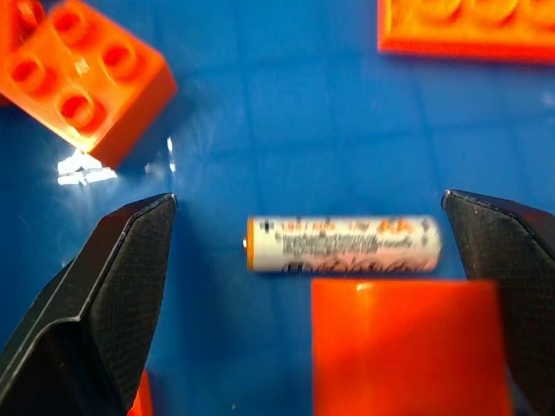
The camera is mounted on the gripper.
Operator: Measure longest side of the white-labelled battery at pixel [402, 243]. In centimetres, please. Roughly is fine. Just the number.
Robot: 5
